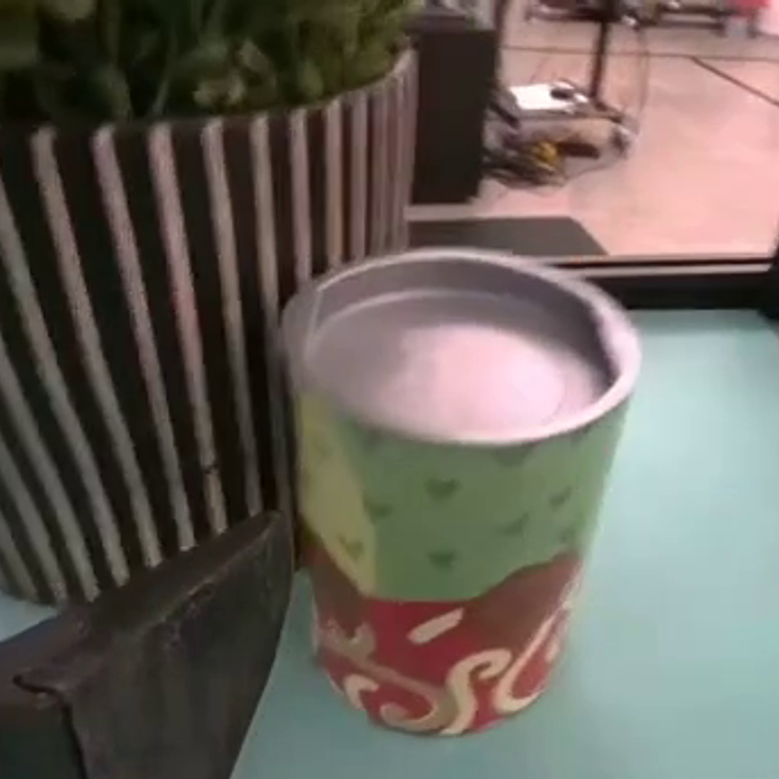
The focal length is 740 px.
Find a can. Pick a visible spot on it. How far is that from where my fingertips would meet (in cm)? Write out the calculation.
Where the fingertips would meet: pixel (551, 545), depth ≈ 11.0 cm
Can: pixel (463, 354), depth ≈ 12.2 cm
Ahead = object depth − fingertip depth = 12.2 − 11.0 = 1.2 cm
Right of the fingertips ≈ -1.3 cm
Down from the fingertips ≈ -2.9 cm
Distance = √(ahead² + right² + down²) = √(1.2² + (-1.3)² + (-2.9)²) = 3.4 cm
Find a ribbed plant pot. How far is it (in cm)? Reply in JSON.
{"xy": [53, 269], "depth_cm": 11.9}
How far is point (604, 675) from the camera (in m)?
0.169
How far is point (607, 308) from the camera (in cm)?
13.0
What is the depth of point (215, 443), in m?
0.151
